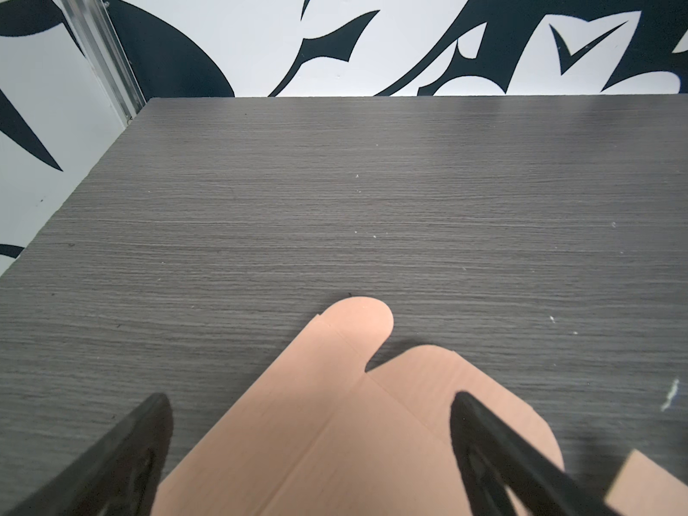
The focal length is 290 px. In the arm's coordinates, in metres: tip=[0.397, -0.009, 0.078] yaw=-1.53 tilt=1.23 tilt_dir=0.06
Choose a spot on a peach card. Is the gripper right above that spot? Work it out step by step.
Peach card: at (330, 424)
Going straight down, the gripper lands at: (310, 457)
Gap right in the image ~ 0.012 m
Gap up in the image ~ 0.014 m
Image right, in the arm's axes = (cos(yaw), sin(yaw)) = (cos(-1.53), sin(-1.53)) = (0.041, -0.999)
Image up, in the arm's axes = (-sin(yaw), cos(yaw)) = (0.999, 0.041)
Move = gap right * image right + gap up * image up = 0.012 * (0.041, -0.999) + 0.014 * (0.999, 0.041) = (0.014, -0.011) m
New position = tip + move = (0.397, -0.009) + (0.014, -0.011) = (0.411, -0.020) m
Distance to move = sqrt(0.014**2 + (-0.011)**2) = 0.018 m
Lined up (within 0.02 m)? 0.018 < 0.02, so yes
